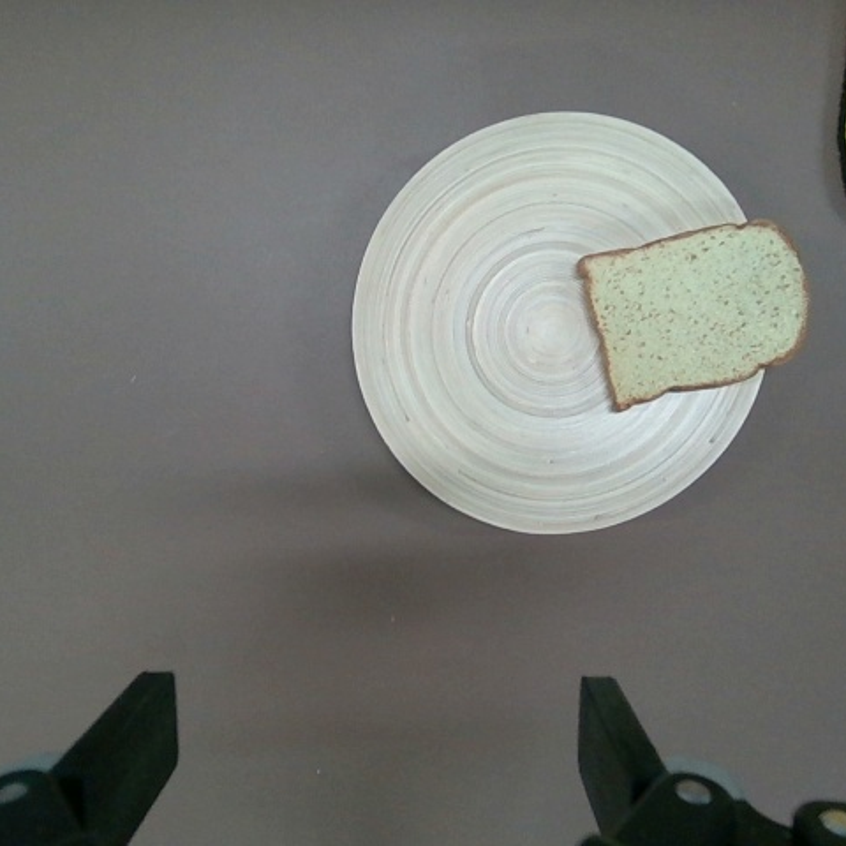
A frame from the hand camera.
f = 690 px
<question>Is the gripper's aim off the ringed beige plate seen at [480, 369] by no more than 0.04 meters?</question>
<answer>No</answer>
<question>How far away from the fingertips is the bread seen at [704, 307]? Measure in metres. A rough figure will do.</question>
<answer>~0.40 meters</answer>
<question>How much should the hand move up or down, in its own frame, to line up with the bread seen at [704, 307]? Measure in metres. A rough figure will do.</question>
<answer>Up 0.12 meters</answer>
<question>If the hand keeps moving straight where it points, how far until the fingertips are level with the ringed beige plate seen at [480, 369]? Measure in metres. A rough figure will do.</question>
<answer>~0.36 meters</answer>
